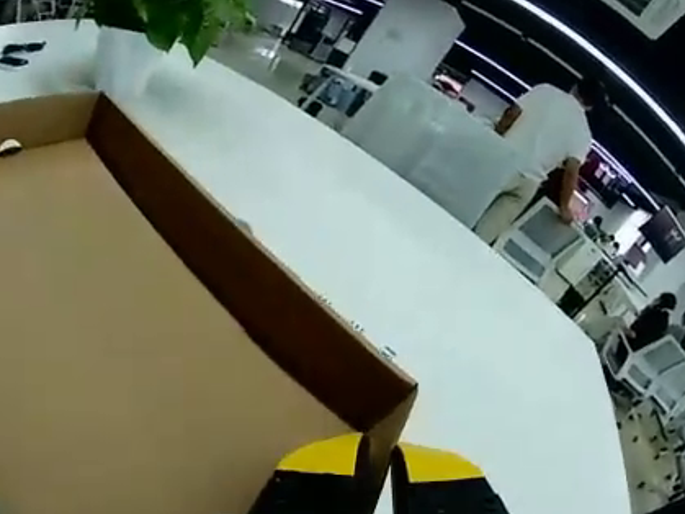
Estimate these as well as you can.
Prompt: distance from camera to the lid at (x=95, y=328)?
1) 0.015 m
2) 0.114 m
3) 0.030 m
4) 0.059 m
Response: 2

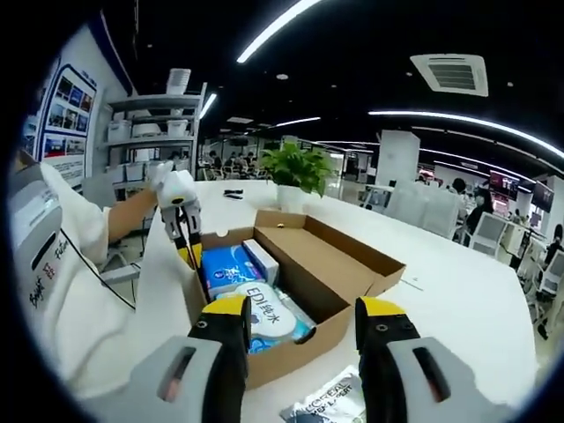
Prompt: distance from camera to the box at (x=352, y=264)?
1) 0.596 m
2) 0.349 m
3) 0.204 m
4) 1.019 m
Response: 2

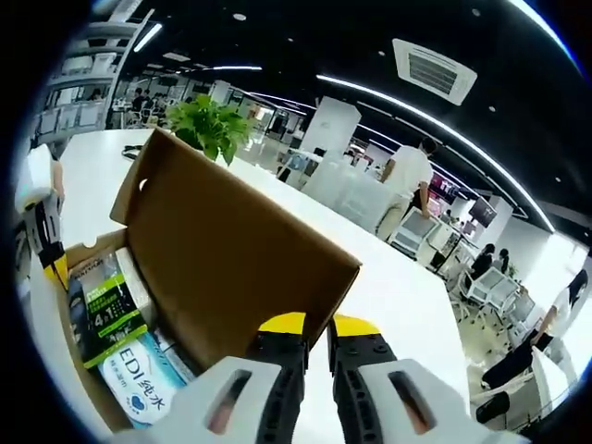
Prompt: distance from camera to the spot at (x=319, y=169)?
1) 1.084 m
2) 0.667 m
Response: 1

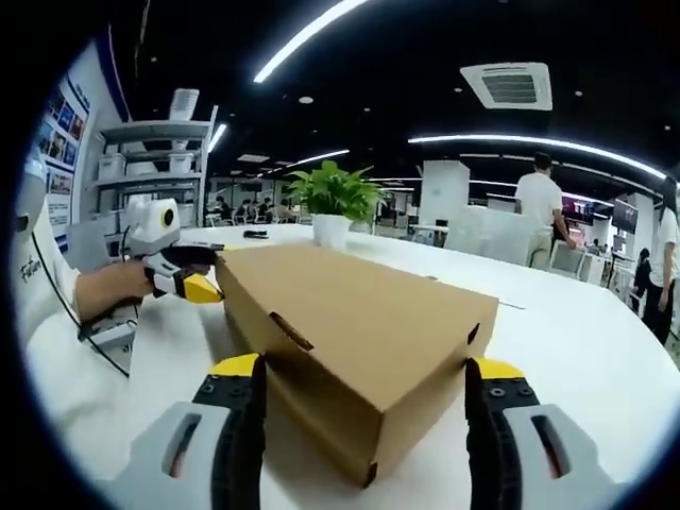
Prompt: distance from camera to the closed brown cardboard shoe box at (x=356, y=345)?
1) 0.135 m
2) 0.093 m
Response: 2

